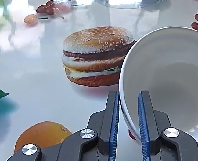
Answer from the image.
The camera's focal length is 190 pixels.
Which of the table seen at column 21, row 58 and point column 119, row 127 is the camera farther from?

The table seen at column 21, row 58 is the farther one.

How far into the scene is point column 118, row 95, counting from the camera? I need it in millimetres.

Estimated at 117 mm.

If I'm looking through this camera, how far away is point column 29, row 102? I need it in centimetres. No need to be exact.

Its depth is about 19 cm.

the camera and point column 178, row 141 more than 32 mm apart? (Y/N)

Y.

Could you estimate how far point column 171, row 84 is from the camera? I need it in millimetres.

Depth: 150 mm.

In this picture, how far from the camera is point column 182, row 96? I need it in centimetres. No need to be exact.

I'd estimate 15 cm.

